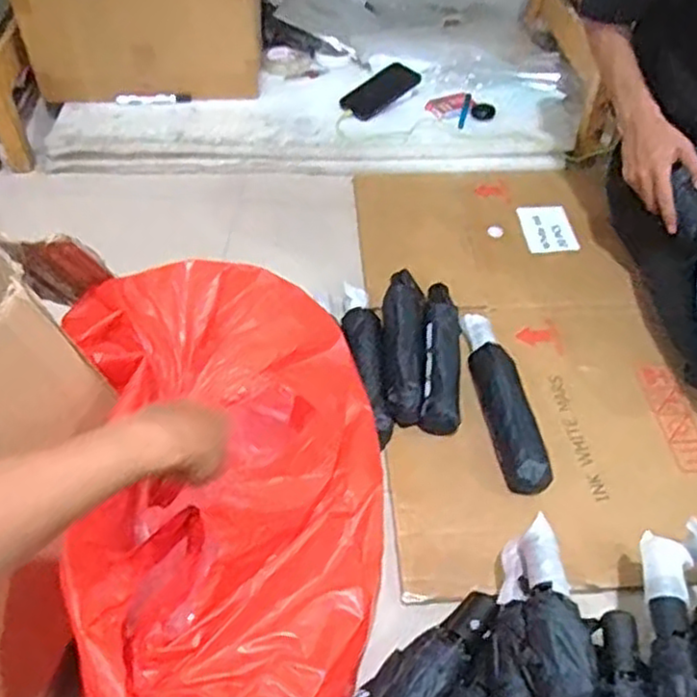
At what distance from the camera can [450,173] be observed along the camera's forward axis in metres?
1.349

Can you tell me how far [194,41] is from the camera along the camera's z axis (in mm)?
1387

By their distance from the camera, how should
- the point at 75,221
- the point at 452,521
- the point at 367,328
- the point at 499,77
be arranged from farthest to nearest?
the point at 499,77
the point at 75,221
the point at 367,328
the point at 452,521

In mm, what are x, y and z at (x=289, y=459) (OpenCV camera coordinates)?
(-56, 105, 683)

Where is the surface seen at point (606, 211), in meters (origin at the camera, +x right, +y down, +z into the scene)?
(0.458, -0.243, 1.279)

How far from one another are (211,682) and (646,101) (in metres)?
0.943

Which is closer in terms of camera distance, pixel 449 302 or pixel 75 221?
pixel 449 302

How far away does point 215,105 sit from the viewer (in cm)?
142.2

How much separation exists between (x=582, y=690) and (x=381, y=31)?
1.327 meters

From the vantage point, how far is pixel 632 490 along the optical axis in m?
0.914

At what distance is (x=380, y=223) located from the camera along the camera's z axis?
124.6 centimetres

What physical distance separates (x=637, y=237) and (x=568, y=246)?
4.47 inches

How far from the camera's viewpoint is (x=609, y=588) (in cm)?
84.1

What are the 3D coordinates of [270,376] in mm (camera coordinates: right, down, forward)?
(-78, 28, 717)

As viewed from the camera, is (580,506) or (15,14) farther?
(15,14)

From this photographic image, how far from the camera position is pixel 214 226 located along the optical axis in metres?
1.287

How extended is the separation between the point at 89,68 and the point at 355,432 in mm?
1036

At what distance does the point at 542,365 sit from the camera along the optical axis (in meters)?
1.062

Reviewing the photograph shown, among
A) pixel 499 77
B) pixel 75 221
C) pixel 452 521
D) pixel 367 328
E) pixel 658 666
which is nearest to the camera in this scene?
pixel 658 666

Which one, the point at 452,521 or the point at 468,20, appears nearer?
the point at 452,521

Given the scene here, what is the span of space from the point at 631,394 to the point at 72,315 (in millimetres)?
749

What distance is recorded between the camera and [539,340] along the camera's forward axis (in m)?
1.095

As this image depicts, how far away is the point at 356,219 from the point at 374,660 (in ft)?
2.424
